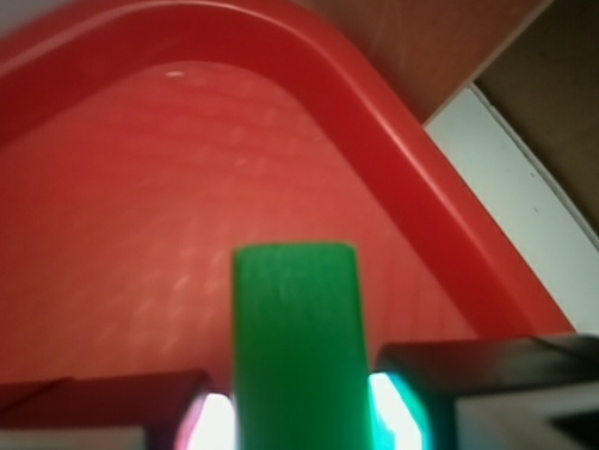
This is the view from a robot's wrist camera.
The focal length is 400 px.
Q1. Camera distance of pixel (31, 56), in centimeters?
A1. 9.8 centimeters.

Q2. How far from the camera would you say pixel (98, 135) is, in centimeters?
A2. 11.0 centimeters or so.

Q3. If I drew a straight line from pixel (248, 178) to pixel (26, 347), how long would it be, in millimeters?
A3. Straight line: 73 millimeters.

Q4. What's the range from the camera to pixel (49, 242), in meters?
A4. The camera is 0.101 meters from pixel (49, 242).

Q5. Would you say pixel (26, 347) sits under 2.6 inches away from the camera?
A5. No.

